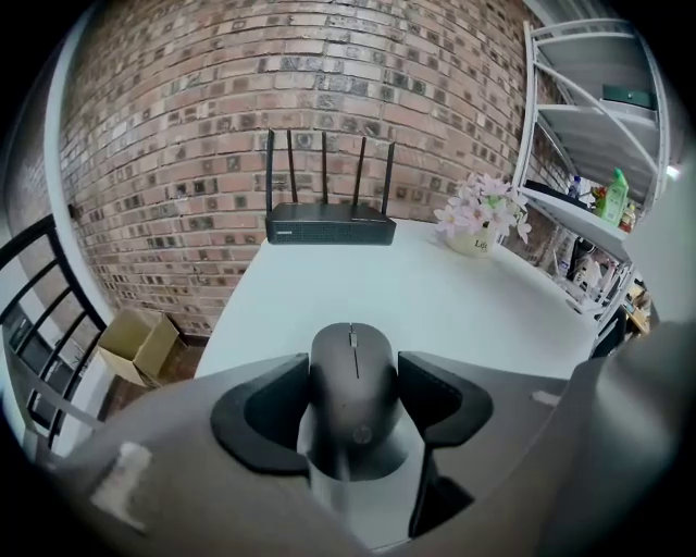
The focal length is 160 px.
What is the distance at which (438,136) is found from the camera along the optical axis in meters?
0.410

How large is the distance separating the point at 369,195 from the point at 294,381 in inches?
20.85

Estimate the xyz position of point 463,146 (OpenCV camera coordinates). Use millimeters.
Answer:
(404, -455, 431)

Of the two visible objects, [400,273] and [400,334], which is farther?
[400,273]

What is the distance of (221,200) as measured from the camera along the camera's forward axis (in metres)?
0.415

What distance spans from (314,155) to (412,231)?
0.355m

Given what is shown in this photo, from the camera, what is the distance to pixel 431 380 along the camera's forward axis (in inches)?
2.37

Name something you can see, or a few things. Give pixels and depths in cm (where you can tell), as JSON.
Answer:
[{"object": "brick wall", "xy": [327, 99]}, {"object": "tabletop", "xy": [457, 310], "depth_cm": 18.3}, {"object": "mouse", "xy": [353, 375], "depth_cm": 8.4}, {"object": "black router", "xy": [328, 227], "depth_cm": 27.7}]

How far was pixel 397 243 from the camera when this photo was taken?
346 millimetres

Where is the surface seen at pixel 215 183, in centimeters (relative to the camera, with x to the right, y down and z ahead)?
(-41.4, -27.6, 38.2)

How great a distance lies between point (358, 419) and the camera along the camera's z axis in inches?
2.64

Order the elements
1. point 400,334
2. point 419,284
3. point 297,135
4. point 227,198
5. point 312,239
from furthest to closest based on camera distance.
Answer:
point 227,198 → point 297,135 → point 312,239 → point 419,284 → point 400,334

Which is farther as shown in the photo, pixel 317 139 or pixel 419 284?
pixel 317 139

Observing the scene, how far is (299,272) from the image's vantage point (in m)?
0.214

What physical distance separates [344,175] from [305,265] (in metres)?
0.363

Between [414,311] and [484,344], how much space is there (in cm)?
8.7

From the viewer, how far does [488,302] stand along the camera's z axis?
0.663 feet

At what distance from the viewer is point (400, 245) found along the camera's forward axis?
13.33 inches
